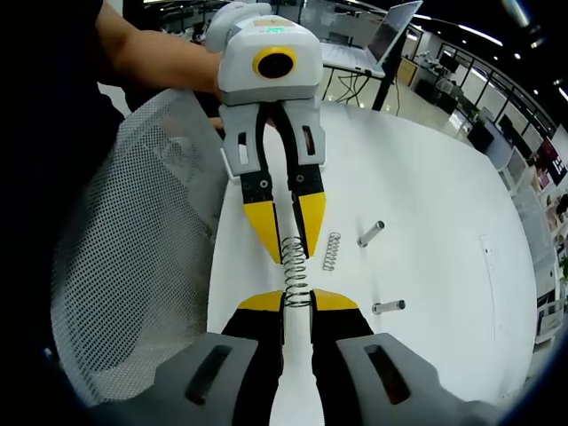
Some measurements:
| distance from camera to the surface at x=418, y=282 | 229 mm |
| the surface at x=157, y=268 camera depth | 176 mm |
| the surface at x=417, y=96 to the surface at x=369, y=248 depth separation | 2993 mm |
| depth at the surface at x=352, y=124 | 432 mm |
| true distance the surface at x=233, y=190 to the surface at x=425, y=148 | 533 mm |
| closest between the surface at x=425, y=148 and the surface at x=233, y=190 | The surface at x=233, y=190 |
